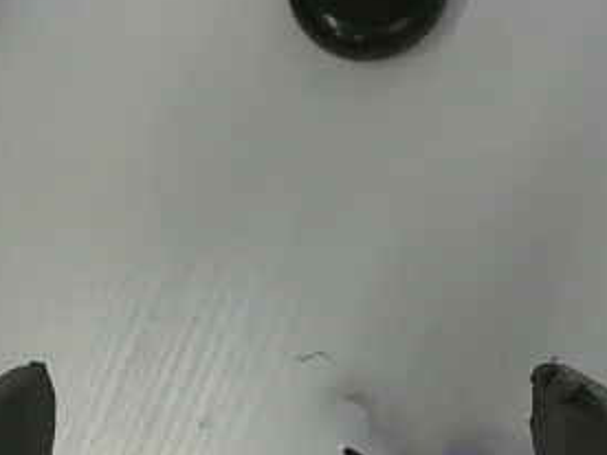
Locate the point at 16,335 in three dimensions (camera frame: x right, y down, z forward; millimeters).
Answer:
(-92, 35, 272)

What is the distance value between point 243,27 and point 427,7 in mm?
60

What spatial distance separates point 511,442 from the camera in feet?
0.80

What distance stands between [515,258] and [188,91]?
0.11 meters

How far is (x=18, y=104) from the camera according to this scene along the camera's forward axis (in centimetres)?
28.4

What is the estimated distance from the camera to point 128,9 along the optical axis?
0.929 feet

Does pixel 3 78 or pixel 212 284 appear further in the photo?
pixel 3 78

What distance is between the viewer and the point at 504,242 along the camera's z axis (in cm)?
25.4

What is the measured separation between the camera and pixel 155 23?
11.06 inches

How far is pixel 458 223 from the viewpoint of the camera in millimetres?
257

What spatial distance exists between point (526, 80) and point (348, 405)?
0.363 ft

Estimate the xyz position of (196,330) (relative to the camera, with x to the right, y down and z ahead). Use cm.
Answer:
(-3.3, 3.2, 26.4)

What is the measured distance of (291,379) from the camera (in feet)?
0.84

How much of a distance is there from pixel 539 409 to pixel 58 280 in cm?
17.6

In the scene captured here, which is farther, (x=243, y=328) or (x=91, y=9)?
(x=91, y=9)

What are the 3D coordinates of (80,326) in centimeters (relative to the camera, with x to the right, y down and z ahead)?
(-7.1, 3.1, 27.0)

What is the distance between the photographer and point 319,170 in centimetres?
26.6

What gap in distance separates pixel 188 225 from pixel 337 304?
0.05m

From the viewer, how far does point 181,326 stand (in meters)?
0.27

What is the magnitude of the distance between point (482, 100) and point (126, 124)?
112 mm

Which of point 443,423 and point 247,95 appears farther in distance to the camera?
point 247,95
